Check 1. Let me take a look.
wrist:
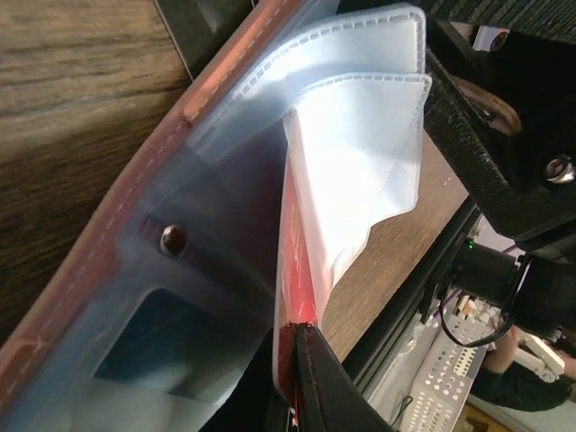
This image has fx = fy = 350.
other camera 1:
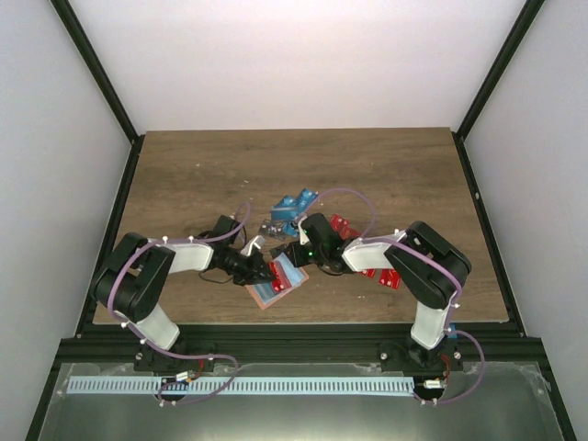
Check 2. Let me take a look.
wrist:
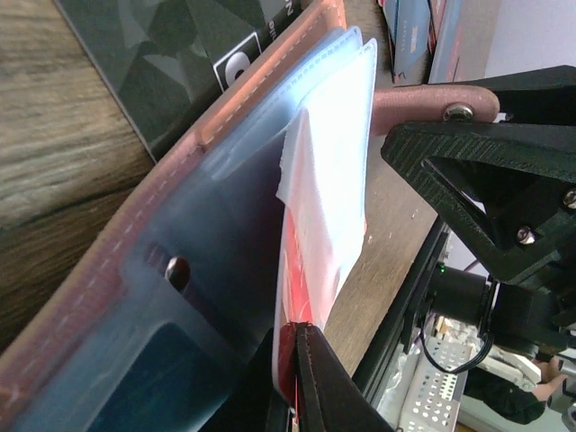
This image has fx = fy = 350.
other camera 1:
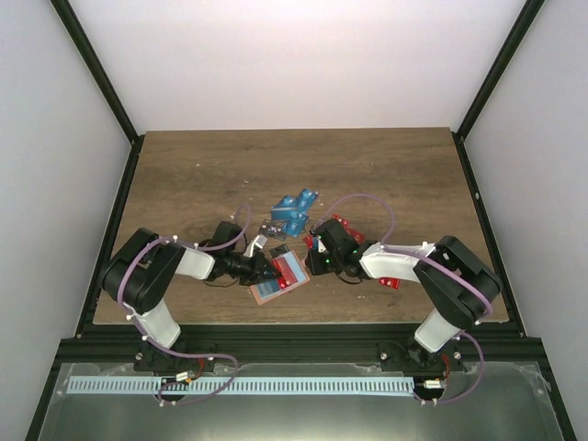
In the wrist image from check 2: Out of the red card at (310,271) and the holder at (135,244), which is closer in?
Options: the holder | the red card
the holder
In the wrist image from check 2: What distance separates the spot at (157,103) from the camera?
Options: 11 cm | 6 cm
6 cm
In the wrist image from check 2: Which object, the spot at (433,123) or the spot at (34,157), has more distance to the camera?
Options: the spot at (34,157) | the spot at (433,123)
the spot at (433,123)
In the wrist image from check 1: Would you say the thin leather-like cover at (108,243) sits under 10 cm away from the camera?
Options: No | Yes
Yes
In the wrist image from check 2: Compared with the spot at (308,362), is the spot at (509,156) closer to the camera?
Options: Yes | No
No
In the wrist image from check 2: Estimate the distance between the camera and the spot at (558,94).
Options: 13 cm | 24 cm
13 cm
